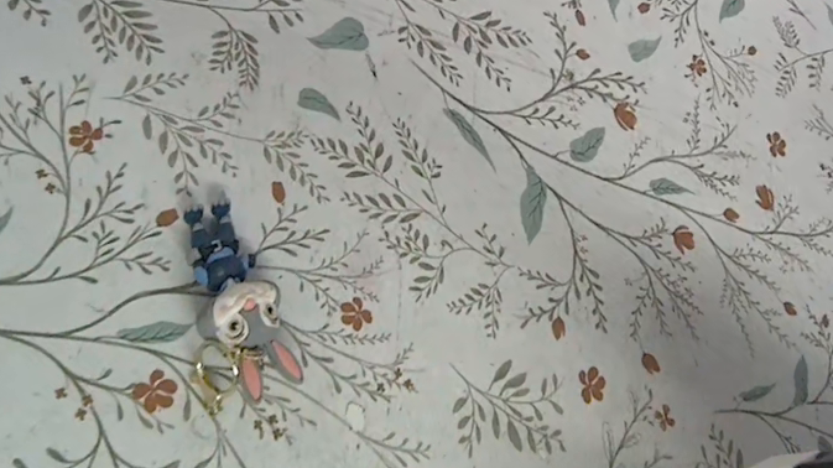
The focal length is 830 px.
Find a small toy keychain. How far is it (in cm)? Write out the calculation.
Position in the image: (239, 325)
Edges: (192, 208), (257, 401)
Apparent size = sqrt((257 - 192)^2 + (401 - 208)^2) = 204 px
Actual size ≈ 8.4 cm
Depth = focal length * actual size / apparent size = 830 * 8.4 / 204 = 34.2 cm
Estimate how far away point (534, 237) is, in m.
0.44
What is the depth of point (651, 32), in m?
0.53
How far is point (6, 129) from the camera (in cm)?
34.6
